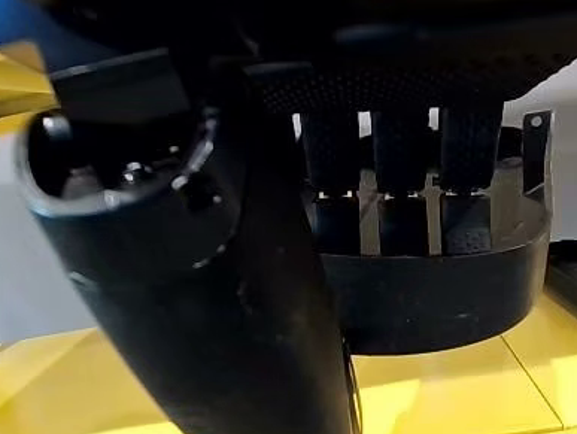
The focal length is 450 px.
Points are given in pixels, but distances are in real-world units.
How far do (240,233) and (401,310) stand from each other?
0.04 metres

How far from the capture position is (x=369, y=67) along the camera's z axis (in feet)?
0.20

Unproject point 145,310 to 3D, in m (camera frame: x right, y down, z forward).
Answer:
(-0.020, 0.013, 0.066)

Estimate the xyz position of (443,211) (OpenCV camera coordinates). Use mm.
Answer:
(36, -2, 101)

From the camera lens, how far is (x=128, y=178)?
0.06 m

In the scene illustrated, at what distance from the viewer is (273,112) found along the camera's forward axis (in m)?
0.07

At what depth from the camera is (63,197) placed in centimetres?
6.2

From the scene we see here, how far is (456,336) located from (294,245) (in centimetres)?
4.7

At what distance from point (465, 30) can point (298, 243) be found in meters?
0.04

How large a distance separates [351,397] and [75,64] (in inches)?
2.89

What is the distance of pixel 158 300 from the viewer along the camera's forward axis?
0.07 meters

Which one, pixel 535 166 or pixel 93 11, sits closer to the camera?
pixel 93 11

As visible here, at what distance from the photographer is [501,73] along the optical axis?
0.204 ft

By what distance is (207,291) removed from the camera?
0.215 feet

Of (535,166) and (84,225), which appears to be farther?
(535,166)

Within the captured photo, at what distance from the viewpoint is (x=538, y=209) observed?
10.2cm

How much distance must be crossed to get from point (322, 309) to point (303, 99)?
0.04 meters

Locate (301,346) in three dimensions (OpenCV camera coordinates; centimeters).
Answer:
(0.2, 2.2, 7.6)

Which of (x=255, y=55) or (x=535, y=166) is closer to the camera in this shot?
(x=255, y=55)

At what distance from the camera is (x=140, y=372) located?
2.96 inches

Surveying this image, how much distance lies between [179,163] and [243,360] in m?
0.03
